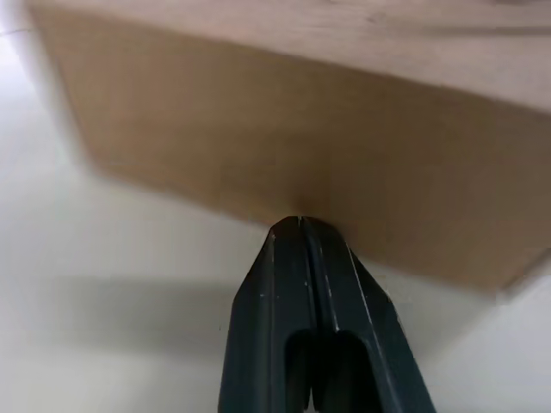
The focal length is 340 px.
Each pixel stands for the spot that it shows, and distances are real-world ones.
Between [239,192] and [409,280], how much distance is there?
0.181 feet

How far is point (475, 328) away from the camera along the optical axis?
0.091m

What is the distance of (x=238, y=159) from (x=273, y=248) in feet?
0.083

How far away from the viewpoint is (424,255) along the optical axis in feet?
0.298

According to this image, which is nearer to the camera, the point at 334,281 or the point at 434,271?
the point at 334,281

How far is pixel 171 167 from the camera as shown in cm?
9.6

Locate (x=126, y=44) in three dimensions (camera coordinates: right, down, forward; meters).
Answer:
(-0.030, -0.033, 0.068)

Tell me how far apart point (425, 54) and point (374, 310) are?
49mm

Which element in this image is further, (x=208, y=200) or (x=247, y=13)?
(x=208, y=200)

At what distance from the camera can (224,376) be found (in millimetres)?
54

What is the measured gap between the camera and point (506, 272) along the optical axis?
0.082 m

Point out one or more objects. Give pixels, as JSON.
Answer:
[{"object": "box", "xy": [284, 129]}]

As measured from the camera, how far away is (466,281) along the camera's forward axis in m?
0.091

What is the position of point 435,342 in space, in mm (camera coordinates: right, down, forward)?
(42, 35, 88)

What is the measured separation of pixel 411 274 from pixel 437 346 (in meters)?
0.020

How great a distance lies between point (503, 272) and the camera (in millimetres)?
83

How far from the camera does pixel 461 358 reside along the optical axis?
3.35 inches
